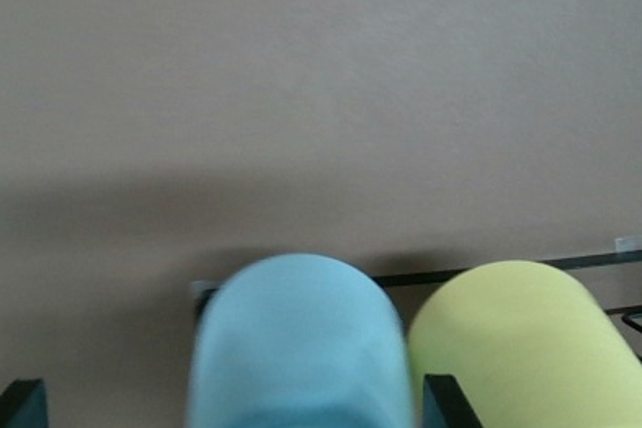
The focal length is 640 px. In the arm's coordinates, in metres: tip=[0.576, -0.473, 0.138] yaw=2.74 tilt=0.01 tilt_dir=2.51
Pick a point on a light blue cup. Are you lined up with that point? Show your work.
Light blue cup: at (298, 394)
Spot straight below the gripper: (240, 371)
Offset right in the picture ≈ 0.015 m
Offset up in the picture ≈ -0.001 m
Picture right, in the arm's axes = (cos(yaw), sin(yaw)) = (cos(2.74), sin(2.74)) = (-0.920, 0.391)
Picture up, in the arm's axes = (-sin(yaw), cos(yaw)) = (-0.391, -0.920)
Move = offset right × picture right + offset up × picture up = 0.015 × (-0.920, 0.391) + (-0.001) × (-0.391, -0.920) = (-0.013, 0.007) m
New position = tip + move = (0.576, -0.473) + (-0.013, 0.007) = (0.563, -0.466) m
Distance to move = √((-0.013)² + 0.007²) = 0.015 m
Lined up (within 0.02 m)? 0.015 < 0.02, so yes
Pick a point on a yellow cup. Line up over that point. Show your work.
Yellow cup: at (559, 378)
Spot straight below the gripper: (240, 371)
Offset right in the picture ≈ 0.088 m
Offset up in the picture ≈ -0.004 m
Picture right, in the arm's axes = (cos(yaw), sin(yaw)) = (cos(2.74), sin(2.74)) = (-0.920, 0.391)
Picture up, in the arm's axes = (-sin(yaw), cos(yaw)) = (-0.391, -0.920)
Move = offset right × picture right + offset up × picture up = 0.088 × (-0.920, 0.391) + (-0.004) × (-0.391, -0.920) = (-0.079, 0.038) m
New position = tip + move = (0.576, -0.473) + (-0.079, 0.038) = (0.497, -0.435) m
Distance to move = √((-0.079)² + 0.038²) = 0.088 m
Lined up to begin with (within 0.02 m)? 0.088 ≥ 0.02, so no
